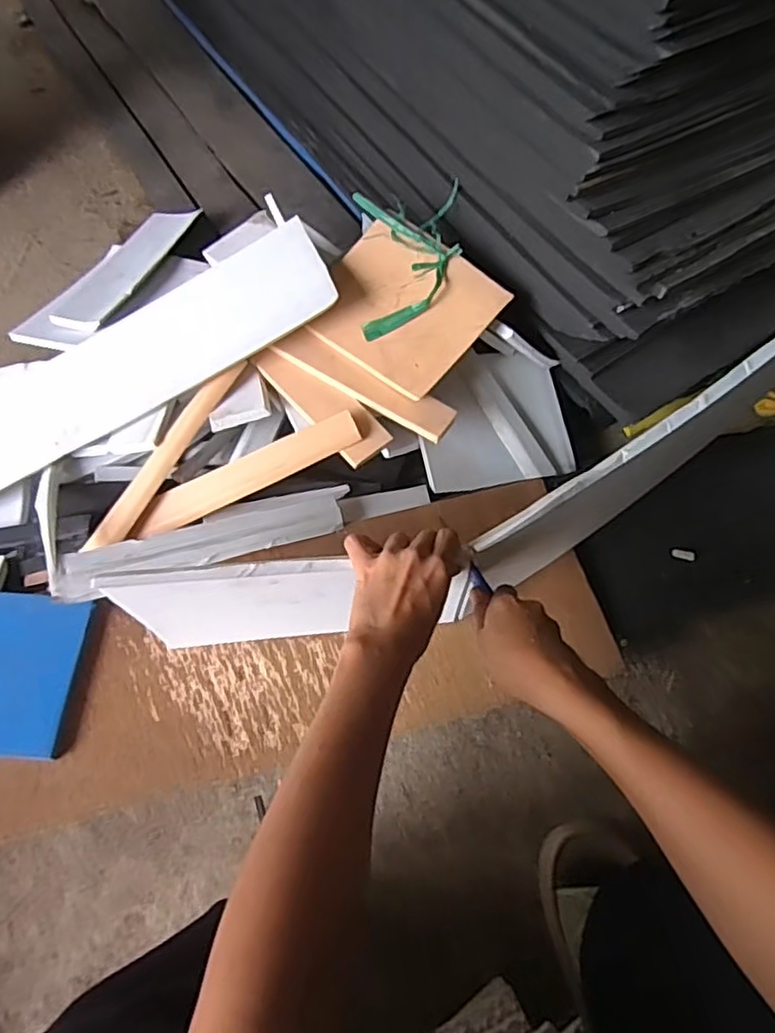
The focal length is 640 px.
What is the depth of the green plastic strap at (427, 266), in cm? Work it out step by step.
Endpoints: (368, 198), (368, 342)
True span: about 16.8 cm
Apparent span = 342 - 198 = 144 px
Depth = focal length * true span / apparent span = 640 * 16.8 / 144 = 74.7 cm
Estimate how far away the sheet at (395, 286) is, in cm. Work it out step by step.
Endpoints: (338, 262), (465, 354)
True span: about 17.8 cm
Apparent span = sqrt((465 - 338)^2 + (354 - 262)^2) = 157 px
Depth = focal length * true span / apparent span = 640 * 17.8 / 157 = 72.6 cm
